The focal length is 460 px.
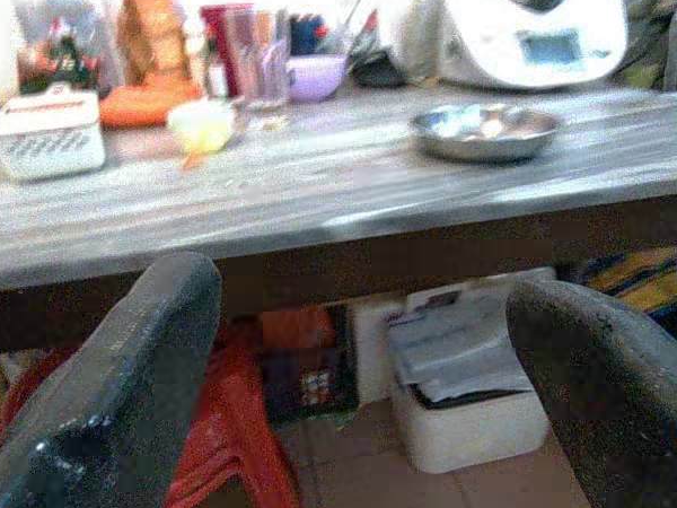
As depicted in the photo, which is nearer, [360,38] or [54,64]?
[54,64]

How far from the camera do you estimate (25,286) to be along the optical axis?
0.325m

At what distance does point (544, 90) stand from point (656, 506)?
85.8cm

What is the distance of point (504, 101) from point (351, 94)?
278mm

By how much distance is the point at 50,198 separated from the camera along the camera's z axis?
458 millimetres

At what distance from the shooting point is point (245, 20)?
1.854ft

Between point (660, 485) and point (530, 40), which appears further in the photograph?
point (530, 40)

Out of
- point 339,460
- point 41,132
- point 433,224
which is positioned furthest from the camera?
point 339,460

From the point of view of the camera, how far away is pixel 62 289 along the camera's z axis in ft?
1.092

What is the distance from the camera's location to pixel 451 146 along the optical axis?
1.467ft

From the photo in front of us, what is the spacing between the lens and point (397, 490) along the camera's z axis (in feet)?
3.022

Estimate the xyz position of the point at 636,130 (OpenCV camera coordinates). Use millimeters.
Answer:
(356, -148, 545)

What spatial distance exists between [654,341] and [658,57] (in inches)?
44.74

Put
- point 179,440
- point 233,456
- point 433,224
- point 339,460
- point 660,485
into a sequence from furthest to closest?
1. point 339,460
2. point 233,456
3. point 433,224
4. point 179,440
5. point 660,485

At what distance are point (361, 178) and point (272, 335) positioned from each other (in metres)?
0.628

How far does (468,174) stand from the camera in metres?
0.437

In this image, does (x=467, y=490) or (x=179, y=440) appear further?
(x=467, y=490)

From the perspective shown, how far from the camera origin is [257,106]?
0.625 metres

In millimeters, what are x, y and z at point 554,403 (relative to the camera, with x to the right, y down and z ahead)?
(41, 28, 86)

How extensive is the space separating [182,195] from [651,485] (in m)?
0.429

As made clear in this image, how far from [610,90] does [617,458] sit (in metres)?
0.898

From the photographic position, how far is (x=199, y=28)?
31.82 inches

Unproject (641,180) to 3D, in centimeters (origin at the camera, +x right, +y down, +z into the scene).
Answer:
(26.6, -6.5, 40.1)
